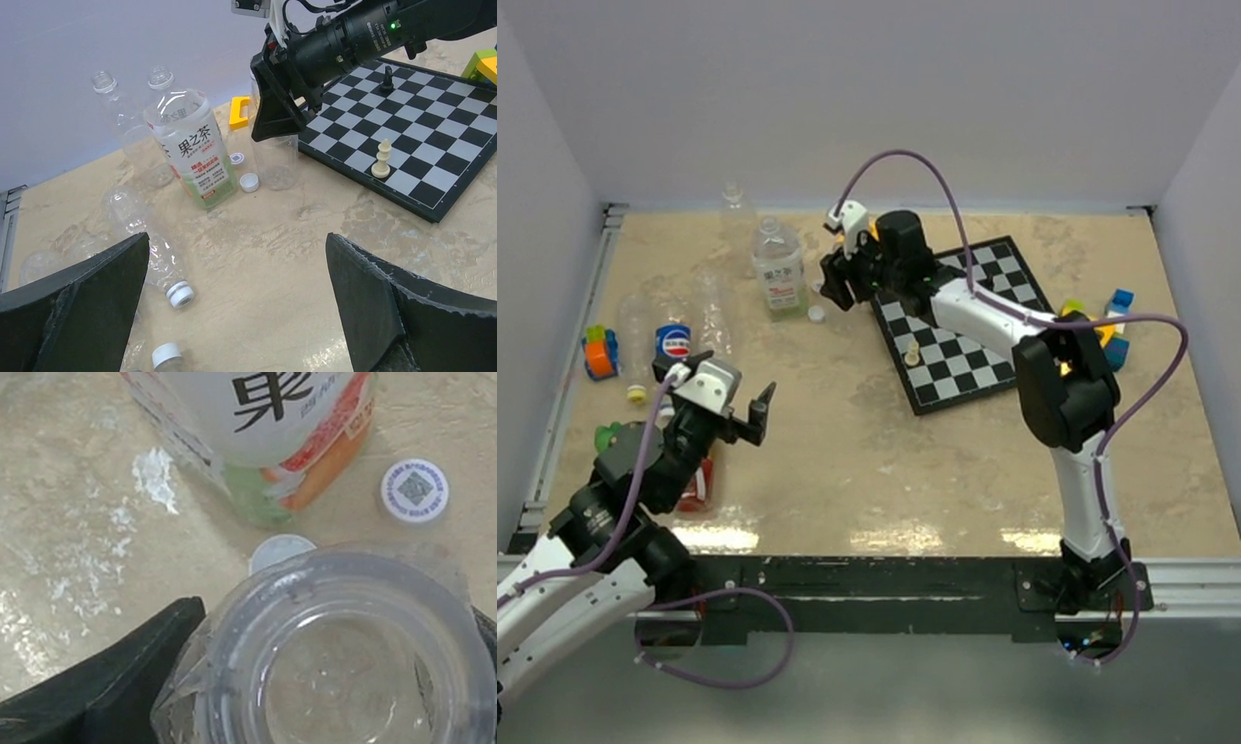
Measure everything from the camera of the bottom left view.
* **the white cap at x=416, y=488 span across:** 3 centimetres
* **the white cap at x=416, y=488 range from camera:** 27 centimetres
